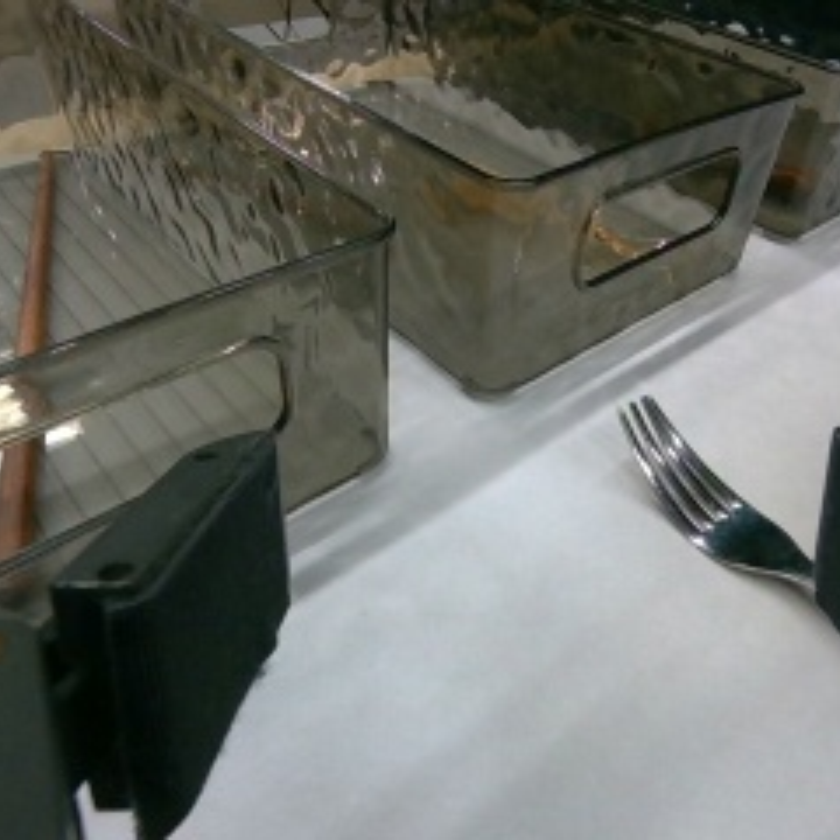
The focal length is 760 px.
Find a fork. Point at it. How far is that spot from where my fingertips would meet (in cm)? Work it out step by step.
Where the fingertips would meet: pixel (558, 470), depth ≈ 11.4 cm
Fork: pixel (726, 530), depth ≈ 21.2 cm
Forward = object depth - fingertip depth = 21.2 - 11.4 = 9.8 cm
Right of the fingertips ≈ 5.5 cm
Down from the fingertips ≈ 2.3 cm
Distance = √(forward² + right² + down²) = √(9.8² + 5.5² + 2.3²) = 11.5 cm
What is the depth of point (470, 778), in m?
0.160
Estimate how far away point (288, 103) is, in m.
0.259
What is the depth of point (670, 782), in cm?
16.2
